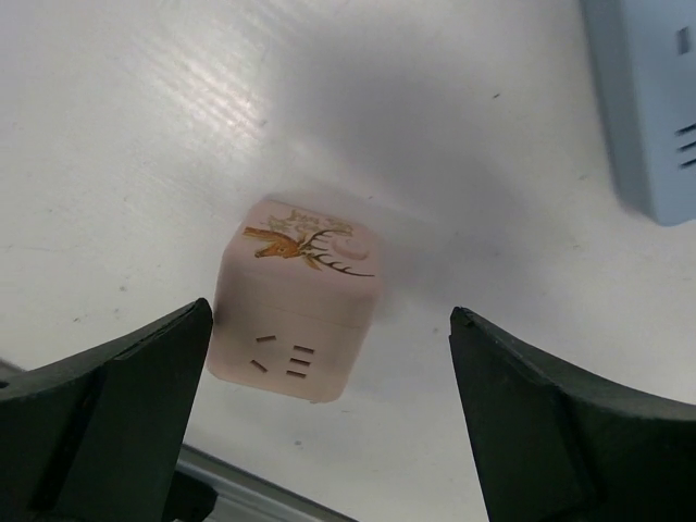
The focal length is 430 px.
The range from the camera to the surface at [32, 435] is 66 mm.
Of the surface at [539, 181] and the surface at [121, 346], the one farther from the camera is the surface at [539, 181].
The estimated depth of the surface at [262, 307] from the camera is 154 mm.
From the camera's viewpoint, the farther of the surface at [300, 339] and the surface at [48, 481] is the surface at [300, 339].
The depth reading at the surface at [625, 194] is 175 mm.
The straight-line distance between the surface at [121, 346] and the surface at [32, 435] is 36 mm.
